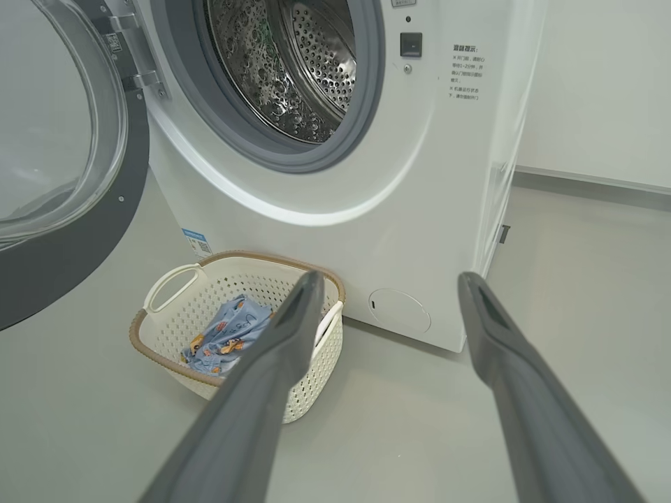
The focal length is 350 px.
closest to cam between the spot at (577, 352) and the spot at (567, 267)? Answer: spot at (577, 352)
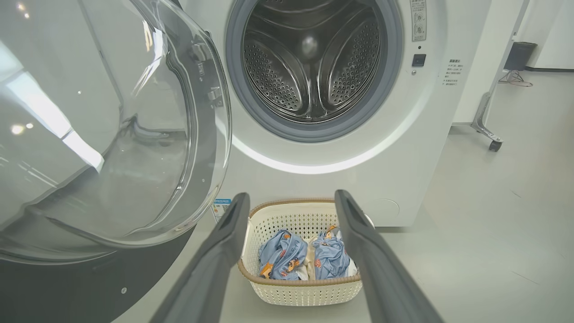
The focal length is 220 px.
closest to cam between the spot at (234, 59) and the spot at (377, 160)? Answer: spot at (234, 59)
